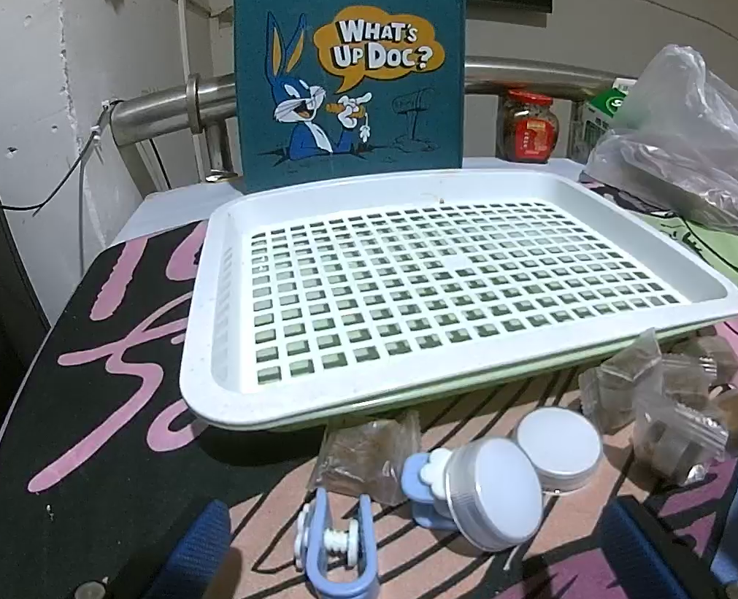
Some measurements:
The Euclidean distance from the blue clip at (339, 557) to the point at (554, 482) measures 8.5 cm.
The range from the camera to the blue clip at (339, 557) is 13.6 cm.
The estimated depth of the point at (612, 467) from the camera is 15.8 cm.
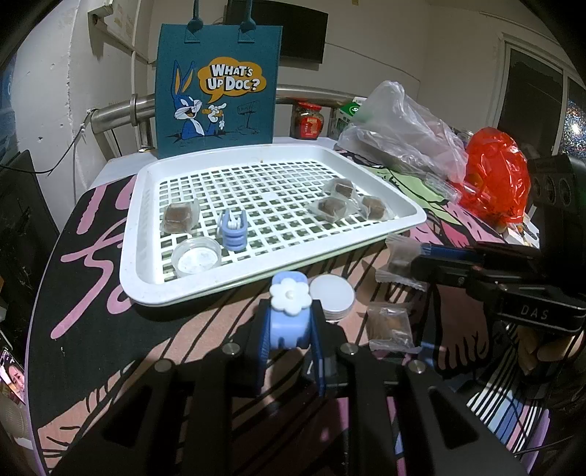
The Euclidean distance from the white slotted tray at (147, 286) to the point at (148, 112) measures 47.5 cm.
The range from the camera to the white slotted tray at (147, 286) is 12.1 cm.
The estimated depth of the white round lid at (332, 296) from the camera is 16.4 cm.
